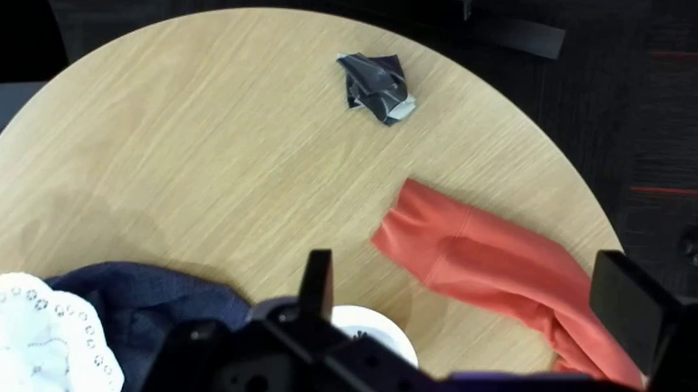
Question: Give the depth of the point at (2, 199) relative to the camera.
A. 64 cm
B. 32 cm
Answer: A.

Question: Camera-to-point at (71, 297) range?
A. 29 cm
B. 97 cm
C. 178 cm
D. 53 cm
Answer: D.

Question: please estimate depth for the point at (568, 331)
A. 29 cm
B. 49 cm
Answer: B.

Question: Can you see whether the point at (228, 213) or the point at (615, 227) is farther from the camera?
A. the point at (615, 227)
B. the point at (228, 213)
Answer: A.

